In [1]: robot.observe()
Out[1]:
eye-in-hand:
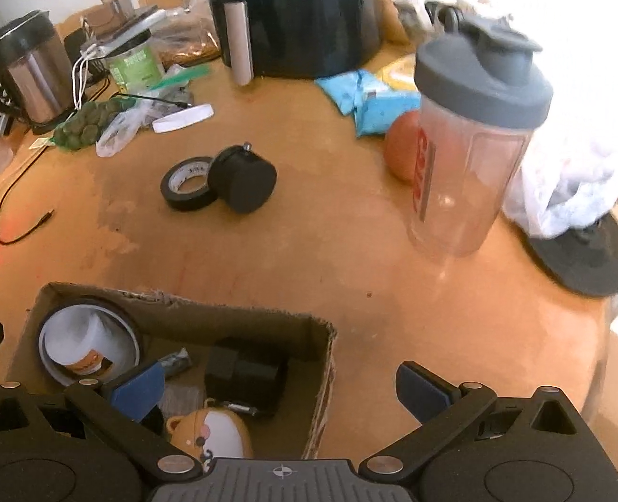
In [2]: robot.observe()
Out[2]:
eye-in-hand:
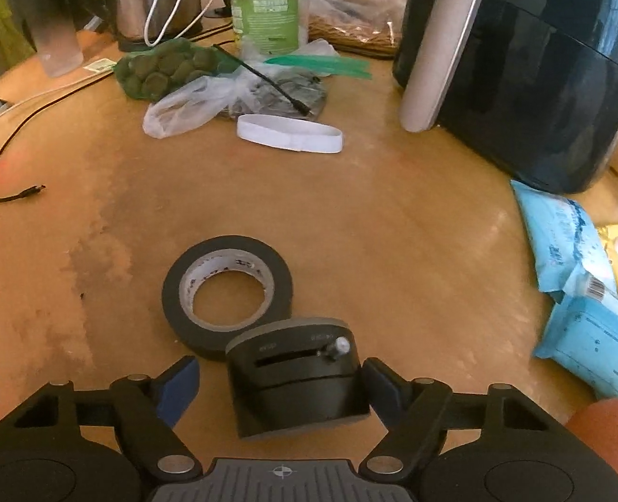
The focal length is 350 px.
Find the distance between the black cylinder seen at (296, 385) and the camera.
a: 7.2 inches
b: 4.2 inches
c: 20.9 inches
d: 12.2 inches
b
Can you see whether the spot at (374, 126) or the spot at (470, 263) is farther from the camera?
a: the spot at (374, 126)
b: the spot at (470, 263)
a
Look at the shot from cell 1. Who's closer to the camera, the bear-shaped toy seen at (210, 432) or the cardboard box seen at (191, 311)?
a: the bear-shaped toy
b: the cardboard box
a
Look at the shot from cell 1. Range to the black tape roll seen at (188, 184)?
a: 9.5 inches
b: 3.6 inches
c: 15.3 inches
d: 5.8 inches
c
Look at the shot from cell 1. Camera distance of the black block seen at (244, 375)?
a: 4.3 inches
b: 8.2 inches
b
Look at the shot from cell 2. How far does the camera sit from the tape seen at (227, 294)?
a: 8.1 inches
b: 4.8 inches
a
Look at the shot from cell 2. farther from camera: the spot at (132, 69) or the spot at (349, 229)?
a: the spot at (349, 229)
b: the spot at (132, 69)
b
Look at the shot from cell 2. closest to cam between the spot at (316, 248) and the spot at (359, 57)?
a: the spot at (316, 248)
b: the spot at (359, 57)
a
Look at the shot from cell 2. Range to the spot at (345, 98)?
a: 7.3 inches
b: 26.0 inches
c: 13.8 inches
c
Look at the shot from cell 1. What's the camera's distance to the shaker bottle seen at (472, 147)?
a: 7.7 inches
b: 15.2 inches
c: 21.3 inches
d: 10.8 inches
a
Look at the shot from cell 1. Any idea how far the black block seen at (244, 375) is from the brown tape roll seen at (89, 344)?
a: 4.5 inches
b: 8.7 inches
a
